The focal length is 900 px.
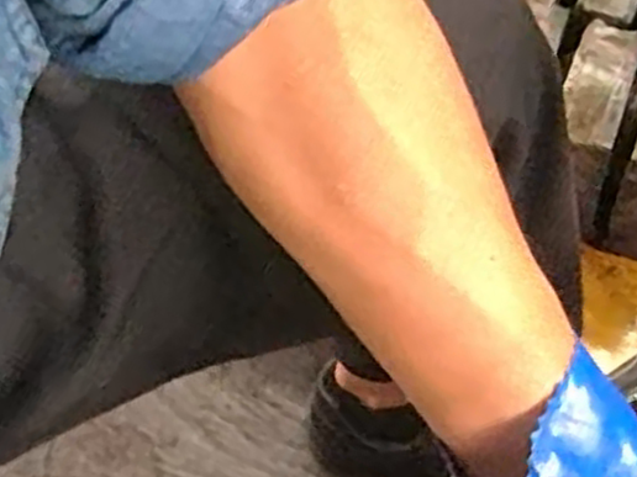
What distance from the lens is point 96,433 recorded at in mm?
870

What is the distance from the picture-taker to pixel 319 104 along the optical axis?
0.306 m

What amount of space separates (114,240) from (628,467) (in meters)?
0.241

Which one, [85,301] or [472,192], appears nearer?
[472,192]

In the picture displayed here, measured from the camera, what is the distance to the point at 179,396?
88.1cm

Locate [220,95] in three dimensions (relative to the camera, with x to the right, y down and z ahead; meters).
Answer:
(-0.033, -0.049, 0.321)

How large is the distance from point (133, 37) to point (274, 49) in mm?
45

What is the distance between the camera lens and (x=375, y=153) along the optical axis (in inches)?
11.99

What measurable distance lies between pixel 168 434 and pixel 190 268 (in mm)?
469

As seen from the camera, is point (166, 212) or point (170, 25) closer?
point (170, 25)

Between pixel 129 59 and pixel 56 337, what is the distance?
188mm

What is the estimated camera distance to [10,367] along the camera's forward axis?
0.448 meters

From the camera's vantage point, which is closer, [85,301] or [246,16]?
[246,16]

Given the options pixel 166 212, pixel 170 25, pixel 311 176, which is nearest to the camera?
pixel 170 25

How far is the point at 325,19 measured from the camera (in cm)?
29.5

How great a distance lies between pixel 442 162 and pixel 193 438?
607 millimetres

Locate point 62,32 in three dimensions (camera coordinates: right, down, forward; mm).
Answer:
(-83, -67, 312)

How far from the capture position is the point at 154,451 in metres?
0.851

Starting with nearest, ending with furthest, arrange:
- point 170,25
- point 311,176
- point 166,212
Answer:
point 170,25
point 311,176
point 166,212

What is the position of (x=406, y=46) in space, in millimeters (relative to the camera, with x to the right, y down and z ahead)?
(30, -65, 307)

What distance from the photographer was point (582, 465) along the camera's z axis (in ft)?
0.998

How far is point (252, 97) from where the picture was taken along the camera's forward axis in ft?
1.033

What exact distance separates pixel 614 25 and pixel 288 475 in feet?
1.828
